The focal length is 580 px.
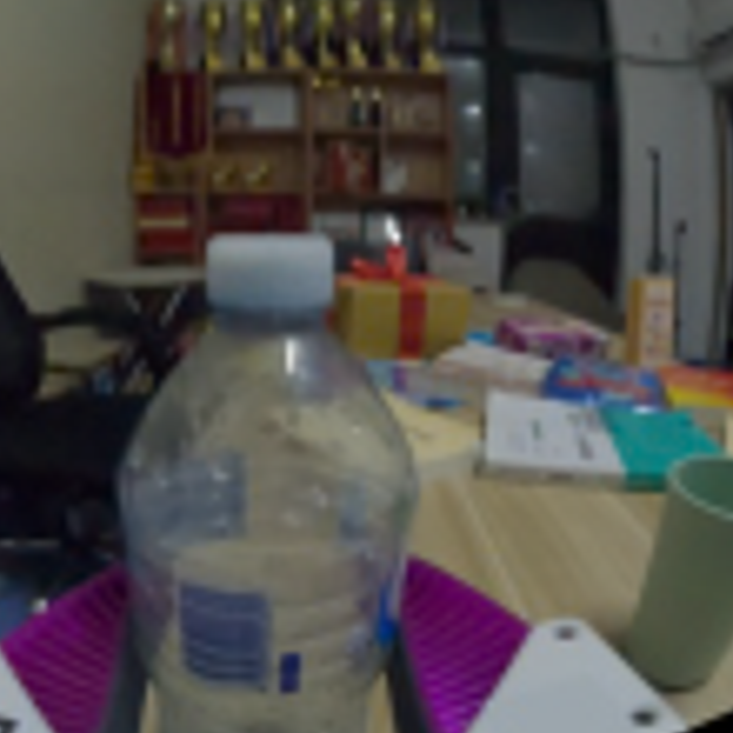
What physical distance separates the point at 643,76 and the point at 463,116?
1417 millimetres

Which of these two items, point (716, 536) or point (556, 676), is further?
point (716, 536)

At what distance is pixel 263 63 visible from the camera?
3.016m

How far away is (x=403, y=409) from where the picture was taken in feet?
2.071

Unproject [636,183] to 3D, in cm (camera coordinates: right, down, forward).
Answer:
(188.0, -118.1, 350.3)

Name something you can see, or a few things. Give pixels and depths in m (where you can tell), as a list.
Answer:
- pale green cup (709, 569): 0.224 m
- clear plastic water bottle (269, 556)

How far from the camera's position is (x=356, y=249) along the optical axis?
2669 mm

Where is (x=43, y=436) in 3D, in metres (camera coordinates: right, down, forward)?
(-0.728, 0.171, 1.178)

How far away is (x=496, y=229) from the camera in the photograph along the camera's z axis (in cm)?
346.9

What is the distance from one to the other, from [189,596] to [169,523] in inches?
0.56

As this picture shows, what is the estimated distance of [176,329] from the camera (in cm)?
250.5

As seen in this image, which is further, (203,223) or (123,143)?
(203,223)

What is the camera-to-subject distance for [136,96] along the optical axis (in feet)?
9.445

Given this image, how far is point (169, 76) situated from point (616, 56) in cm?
291.9

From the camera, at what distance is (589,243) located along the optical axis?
11.853 feet

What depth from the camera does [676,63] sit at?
3.274 meters

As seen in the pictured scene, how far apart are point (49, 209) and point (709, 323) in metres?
4.263

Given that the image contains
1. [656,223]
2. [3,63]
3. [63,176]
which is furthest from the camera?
[656,223]
